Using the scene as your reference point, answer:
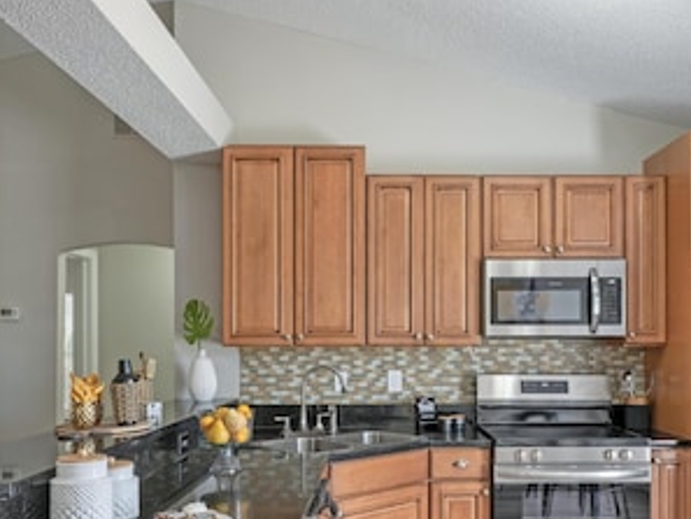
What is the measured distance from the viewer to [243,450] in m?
3.65

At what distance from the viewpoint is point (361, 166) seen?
163 inches

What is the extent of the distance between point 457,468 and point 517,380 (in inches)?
30.5

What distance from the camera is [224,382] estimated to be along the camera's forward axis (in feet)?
14.3

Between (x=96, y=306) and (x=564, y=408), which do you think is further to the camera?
(x=96, y=306)

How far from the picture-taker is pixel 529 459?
366 cm

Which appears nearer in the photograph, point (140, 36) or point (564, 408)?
point (140, 36)

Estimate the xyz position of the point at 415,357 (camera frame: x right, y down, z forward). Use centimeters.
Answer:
(40, 56, 440)

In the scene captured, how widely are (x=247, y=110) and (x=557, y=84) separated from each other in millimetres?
1709

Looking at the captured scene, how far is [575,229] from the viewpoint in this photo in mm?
4124

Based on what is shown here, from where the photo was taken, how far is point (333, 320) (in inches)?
160

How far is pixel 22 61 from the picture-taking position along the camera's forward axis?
216 inches

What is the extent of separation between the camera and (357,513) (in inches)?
136

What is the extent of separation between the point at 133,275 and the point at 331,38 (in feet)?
11.2

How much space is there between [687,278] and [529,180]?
0.94 m

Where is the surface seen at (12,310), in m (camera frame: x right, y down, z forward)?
(-2.18, 0.35, 5.32)

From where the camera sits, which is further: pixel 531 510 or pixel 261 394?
pixel 261 394

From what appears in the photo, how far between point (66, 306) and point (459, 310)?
3002mm

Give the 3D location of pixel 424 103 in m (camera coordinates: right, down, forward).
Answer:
(0.45, -0.87, 4.54)

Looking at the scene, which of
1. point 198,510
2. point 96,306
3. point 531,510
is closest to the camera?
point 198,510

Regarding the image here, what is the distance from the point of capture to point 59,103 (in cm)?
539

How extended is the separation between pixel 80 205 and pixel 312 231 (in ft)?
6.64

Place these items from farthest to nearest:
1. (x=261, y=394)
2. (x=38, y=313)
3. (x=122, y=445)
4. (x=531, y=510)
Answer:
(x=38, y=313) > (x=261, y=394) > (x=531, y=510) > (x=122, y=445)
